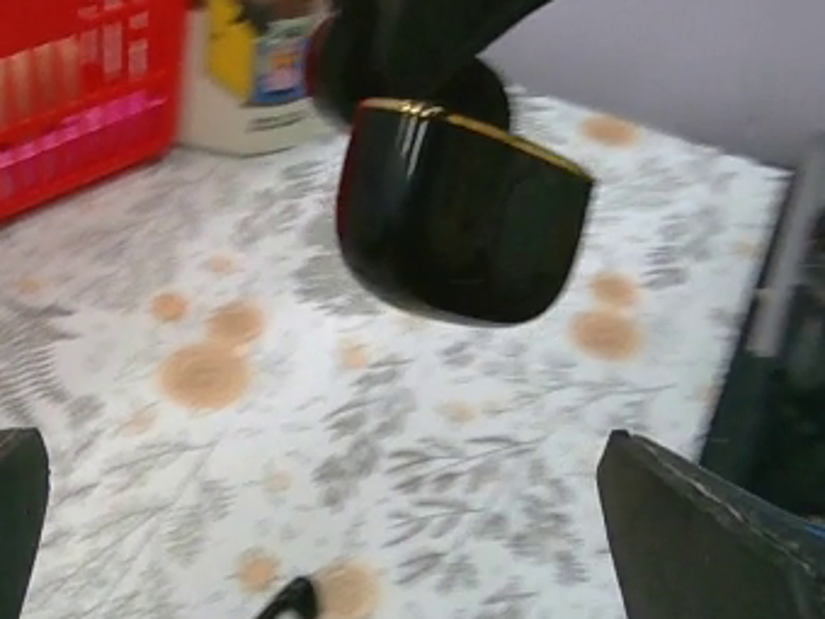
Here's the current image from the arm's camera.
Q1. State whether the tiny black earbud at [294, 598] appears left or right of the gripper.
A) left
B) right
A1. A

Q2. Advance the TCP 0.068 m along its approach direction: would it remain short of the tiny black earbud at [294, 598]?
A) Yes
B) No
A2. A

